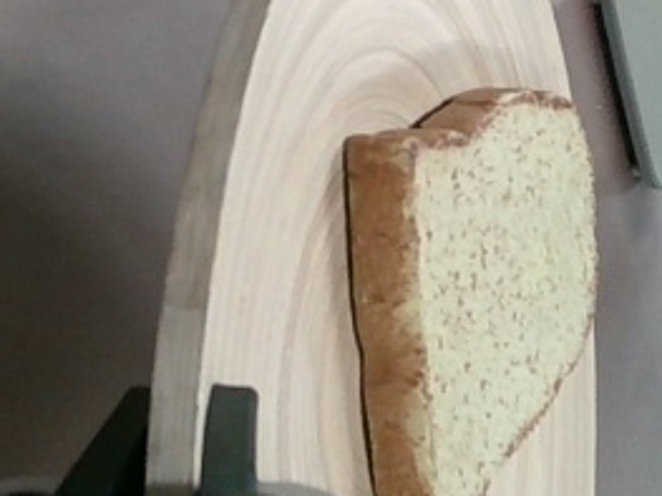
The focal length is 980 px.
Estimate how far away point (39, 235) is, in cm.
32.1
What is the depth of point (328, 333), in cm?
21.4
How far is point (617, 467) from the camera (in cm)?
80.1
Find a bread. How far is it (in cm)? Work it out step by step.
Location: (469, 202)
Opposite edges: (465, 95), (483, 492)
Size in pixels = √((483 - 465)² + (492 - 95)²) = 397 px
Physical size ≈ 10.3 cm
Distance = focal length × physical size / size in pixels = 980 × 10.3 / 397 = 25.4 cm
